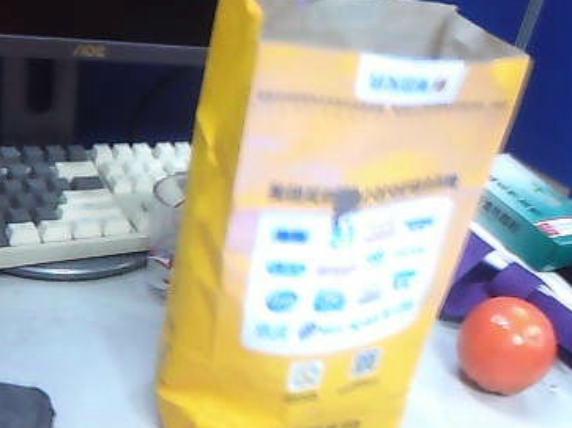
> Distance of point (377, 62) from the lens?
Seen from the camera, point (377, 62) lies at a depth of 31.3 cm.
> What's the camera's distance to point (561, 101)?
Point (561, 101) is at a depth of 98.7 cm.
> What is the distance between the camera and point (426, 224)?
The depth of point (426, 224) is 38.9 cm.
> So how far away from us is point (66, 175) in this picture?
The camera sees point (66, 175) at a depth of 65.4 cm.
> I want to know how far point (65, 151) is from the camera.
In this image, the depth of point (65, 151) is roughly 68.8 cm.
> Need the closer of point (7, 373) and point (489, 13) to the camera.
The nearer to the camera, of point (7, 373) and point (489, 13), is point (7, 373).
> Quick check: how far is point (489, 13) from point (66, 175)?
The straight-line distance between point (489, 13) and point (66, 175) is 62.5 cm.
